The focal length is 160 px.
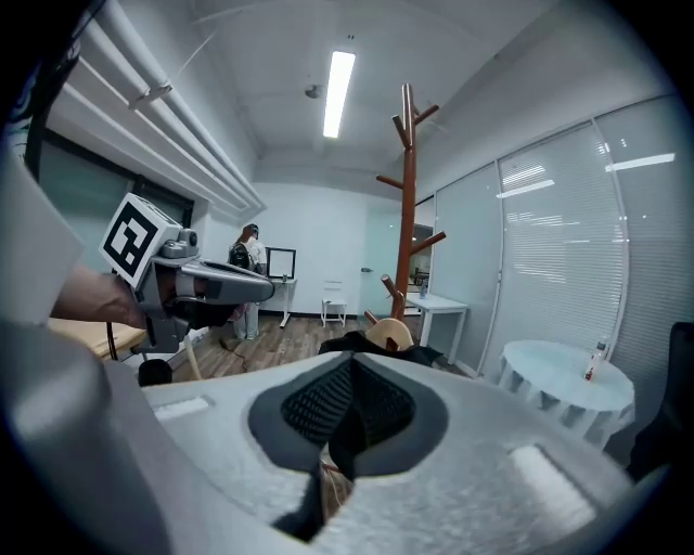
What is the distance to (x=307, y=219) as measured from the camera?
9.410 ft

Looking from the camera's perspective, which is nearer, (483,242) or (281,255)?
(483,242)

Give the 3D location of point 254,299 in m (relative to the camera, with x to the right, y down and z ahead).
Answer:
(-0.104, 0.028, 0.160)

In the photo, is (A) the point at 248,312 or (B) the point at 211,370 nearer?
(B) the point at 211,370

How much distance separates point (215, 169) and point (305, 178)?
1.774 m

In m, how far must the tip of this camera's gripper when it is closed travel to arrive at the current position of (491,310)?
1.912

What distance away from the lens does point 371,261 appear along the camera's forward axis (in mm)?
3124

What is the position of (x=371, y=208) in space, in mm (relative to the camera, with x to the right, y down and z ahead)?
(408, -1283, 3075)

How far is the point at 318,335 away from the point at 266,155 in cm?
352.3

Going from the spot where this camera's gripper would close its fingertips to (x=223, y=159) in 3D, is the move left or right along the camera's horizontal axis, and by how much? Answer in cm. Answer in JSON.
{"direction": "left", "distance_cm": 123.6}

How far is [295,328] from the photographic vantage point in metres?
2.465

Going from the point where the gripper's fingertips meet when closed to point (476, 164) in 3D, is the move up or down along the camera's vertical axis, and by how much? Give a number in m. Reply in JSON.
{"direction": "up", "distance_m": 1.393}

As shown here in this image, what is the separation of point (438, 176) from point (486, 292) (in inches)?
75.18

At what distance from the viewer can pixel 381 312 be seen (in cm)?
324.5

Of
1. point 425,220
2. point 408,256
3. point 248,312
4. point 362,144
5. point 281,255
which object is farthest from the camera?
point 425,220

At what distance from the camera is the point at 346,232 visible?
300.6cm

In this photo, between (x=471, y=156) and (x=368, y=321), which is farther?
(x=368, y=321)

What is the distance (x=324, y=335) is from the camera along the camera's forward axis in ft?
7.821

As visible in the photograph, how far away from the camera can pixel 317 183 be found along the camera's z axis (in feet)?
9.395

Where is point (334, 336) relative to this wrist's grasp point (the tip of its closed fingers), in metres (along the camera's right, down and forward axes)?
(-0.236, 0.896, 2.258)

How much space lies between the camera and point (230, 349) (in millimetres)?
1562

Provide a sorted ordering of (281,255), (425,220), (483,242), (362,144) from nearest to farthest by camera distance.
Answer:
(483,242), (281,255), (362,144), (425,220)

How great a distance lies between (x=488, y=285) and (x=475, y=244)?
0.497 m

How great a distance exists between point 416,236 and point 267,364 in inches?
147.90

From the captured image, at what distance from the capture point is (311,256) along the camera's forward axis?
292.2cm

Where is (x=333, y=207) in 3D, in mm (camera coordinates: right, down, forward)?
(-324, -1248, 2940)

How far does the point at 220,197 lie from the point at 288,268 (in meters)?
1.491
